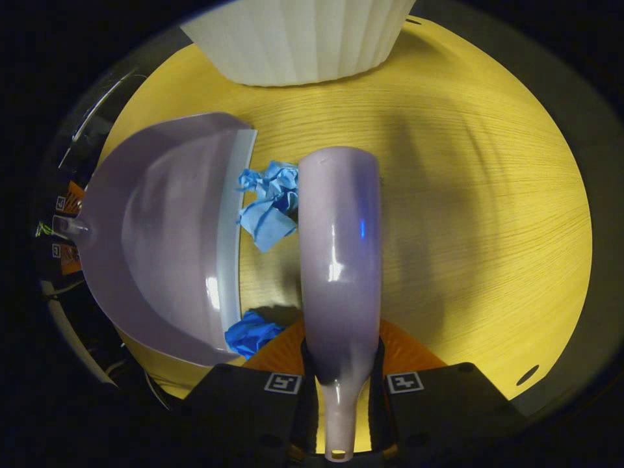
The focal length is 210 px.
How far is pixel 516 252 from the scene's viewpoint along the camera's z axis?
0.424 feet

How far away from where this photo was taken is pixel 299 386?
0.064 meters

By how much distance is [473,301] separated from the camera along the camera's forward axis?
0.137m

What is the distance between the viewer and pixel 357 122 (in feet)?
0.515

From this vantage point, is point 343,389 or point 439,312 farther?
point 439,312

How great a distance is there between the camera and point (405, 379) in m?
0.060

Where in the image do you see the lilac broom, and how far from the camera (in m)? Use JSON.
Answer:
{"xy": [337, 253], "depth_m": 0.087}

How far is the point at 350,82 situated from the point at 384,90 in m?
0.036

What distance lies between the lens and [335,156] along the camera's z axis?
8.8 cm

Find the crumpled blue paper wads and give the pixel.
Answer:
[269,205]

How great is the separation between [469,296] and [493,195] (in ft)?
0.363

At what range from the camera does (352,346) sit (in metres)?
0.086

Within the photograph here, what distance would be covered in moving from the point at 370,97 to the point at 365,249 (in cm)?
17.4

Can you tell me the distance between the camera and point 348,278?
86mm

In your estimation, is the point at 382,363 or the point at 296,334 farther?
the point at 296,334

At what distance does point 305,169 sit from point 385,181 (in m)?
0.084

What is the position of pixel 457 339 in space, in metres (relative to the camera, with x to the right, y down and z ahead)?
(0.137, 0.117, 0.140)

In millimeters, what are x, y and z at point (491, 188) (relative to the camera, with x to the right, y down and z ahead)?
(164, -50, 136)
